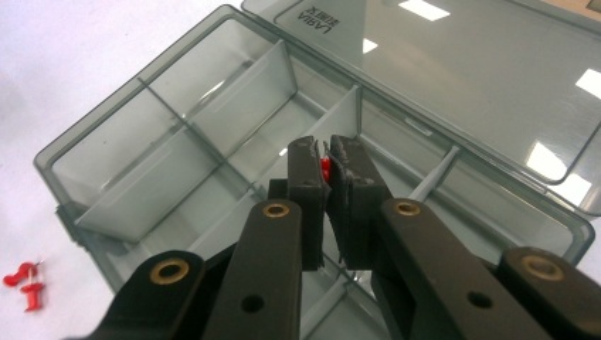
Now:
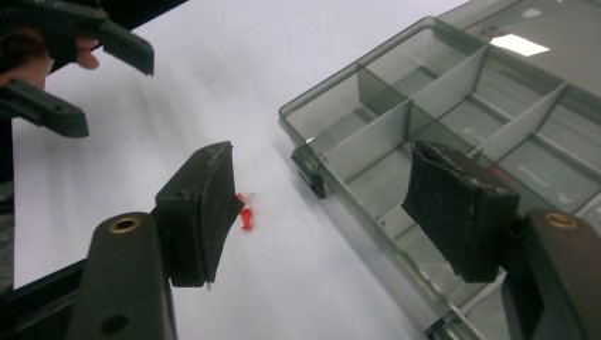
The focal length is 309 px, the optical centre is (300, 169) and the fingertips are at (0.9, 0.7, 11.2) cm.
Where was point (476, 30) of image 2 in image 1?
[295, 15]
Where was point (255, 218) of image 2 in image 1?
[49, 291]
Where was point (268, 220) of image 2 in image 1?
[66, 290]
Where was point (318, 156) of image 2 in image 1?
[73, 220]
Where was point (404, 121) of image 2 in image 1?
[201, 146]
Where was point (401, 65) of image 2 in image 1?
[225, 62]
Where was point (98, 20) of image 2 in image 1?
out of view
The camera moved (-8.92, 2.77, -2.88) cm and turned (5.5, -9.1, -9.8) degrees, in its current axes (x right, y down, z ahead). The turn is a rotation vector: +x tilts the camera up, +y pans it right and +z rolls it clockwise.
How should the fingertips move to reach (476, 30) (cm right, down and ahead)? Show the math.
Match in image 1: (295, 15)
Lens distortion: small
With the camera's turn undone = (295, 15) rotated by (-5.5, 9.1, 9.8) degrees = (367, 54)
Shift in x = 367 - 476 = -109 px
Pixels from centre = 367 - 300 = 67 px
Depth = (focal length * move right - pixels from centre * move ahead) / shift = (309 * (-8.92) - 67 * (-2.88)) / (-109) = (-2756.28 - (-192.96)) / (-109) = -2563.32 / (-109) = 23.5 cm
Right of the camera ≈ 13.6 cm
Down from the camera ≈ -10.8 cm
Offset = (right, down, depth) - fingertips = (13.6, -10.8, 23.5) - (0.9, 0.7, 11.2) = (12.7, -11.5, 12.3) cm
Between the fingers? no
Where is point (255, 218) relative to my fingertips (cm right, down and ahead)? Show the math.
Match in image 1: (49, 291)
Lens distortion: small
With the camera's turn undone = (49, 291) rotated by (-5.5, 9.1, 9.8) degrees = (97, 273)
Shift in x = 97 - 255 = -158 px
Pixels from centre = 97 - 300 = -203 px
Depth = (focal length * move right - pixels from centre * move ahead) / shift = (309 * (-8.92) - (-203) * (-2.88)) / (-158) = (-2756.28 - 584.64) / (-158) = -3340.92 / (-158) = 21.1 cm
Right of the camera = (x - centre x) * depth / focal length = (255 - 300) * 21.1 / 309 = -3.1 cm
Down from the camera = (y - centre y) * depth / focal length = (218 - 169) * 21.1 / 309 = 3.3 cm
Offset = (right, down, depth) - fingertips = (-3.1, 3.3, 21.1) - (0.9, 0.7, 11.2) = (-4.0, 2.6, 9.9) cm
Between the fingers? no
